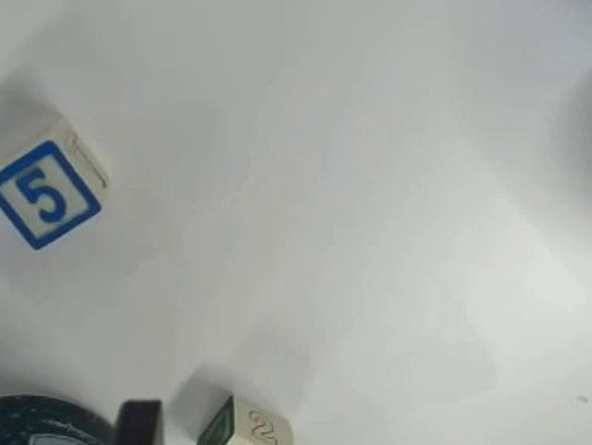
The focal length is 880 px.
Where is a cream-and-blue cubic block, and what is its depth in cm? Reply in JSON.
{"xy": [44, 186], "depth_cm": 29.5}
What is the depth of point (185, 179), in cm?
32.9
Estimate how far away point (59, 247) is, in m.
0.340
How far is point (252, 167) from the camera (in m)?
0.329
